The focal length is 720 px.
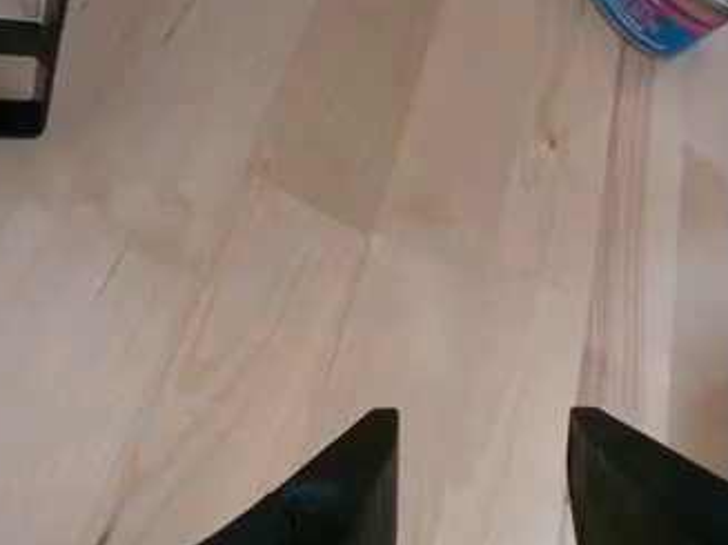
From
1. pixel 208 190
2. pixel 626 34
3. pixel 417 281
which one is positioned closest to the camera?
pixel 208 190

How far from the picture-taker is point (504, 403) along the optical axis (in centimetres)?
23.9

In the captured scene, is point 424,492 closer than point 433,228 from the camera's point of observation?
Yes

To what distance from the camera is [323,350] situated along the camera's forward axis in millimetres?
215

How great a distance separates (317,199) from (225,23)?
0.065 m

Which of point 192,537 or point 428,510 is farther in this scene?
point 428,510

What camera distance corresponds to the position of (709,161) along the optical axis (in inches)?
13.85

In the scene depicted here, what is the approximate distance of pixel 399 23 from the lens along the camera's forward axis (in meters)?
0.280

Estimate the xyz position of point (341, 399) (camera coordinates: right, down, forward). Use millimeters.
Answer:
(-6, 38, 212)

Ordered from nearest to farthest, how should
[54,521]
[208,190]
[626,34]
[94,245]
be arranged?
[54,521]
[94,245]
[208,190]
[626,34]

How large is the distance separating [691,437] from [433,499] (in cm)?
12.6

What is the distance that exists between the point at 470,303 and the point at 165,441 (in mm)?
113

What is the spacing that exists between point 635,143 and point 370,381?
0.187 meters

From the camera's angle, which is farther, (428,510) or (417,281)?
(417,281)

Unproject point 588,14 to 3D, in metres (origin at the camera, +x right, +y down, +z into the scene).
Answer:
(0.107, -0.122, 0.345)

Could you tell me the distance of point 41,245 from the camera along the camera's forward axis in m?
0.188

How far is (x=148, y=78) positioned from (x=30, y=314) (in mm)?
80

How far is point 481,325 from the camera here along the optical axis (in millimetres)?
247

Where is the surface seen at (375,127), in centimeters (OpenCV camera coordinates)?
(0.4, -5.0, 25.6)

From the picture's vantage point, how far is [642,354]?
0.280 m

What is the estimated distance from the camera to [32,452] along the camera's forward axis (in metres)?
0.169

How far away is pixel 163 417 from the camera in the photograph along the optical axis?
0.187m

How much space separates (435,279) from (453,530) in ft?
0.269
